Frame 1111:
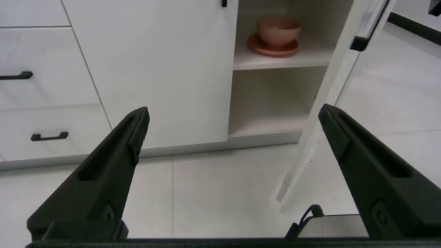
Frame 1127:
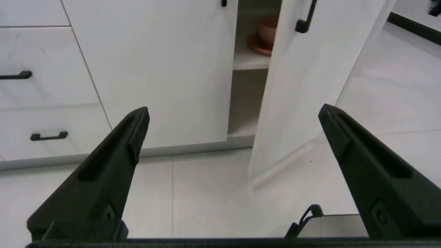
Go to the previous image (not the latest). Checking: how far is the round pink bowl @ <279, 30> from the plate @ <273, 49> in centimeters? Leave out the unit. 5.9
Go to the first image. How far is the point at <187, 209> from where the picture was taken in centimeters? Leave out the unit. 76.0
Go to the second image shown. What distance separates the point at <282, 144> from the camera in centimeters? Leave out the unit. 76.4
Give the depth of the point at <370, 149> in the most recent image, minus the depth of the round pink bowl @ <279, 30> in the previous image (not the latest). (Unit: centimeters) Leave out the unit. -60.0
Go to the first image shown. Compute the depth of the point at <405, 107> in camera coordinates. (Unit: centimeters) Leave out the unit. 124.1
